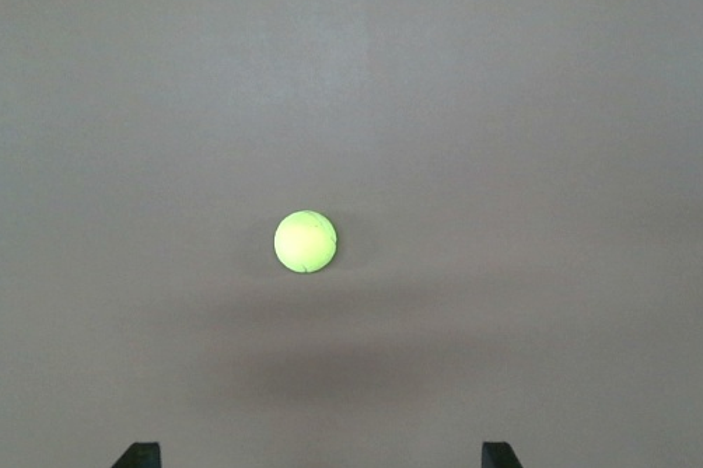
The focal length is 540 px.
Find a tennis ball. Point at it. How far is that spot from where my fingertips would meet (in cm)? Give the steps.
Where the fingertips would meet: at (323, 451), depth ≈ 16.4 cm
Tennis ball: at (304, 236), depth ≈ 56.8 cm
Ahead = object depth − fingertip depth = 56.8 − 16.4 = 40.4 cm
Right of the fingertips ≈ -4.5 cm
Down from the fingertips ≈ -7.2 cm
Distance = √(ahead² + right² + down²) = √(40.4² + (-4.5)² + (-7.2)²) = 41.3 cm
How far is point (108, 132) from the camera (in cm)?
58.7
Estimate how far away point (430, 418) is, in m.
0.653
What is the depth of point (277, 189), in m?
0.602
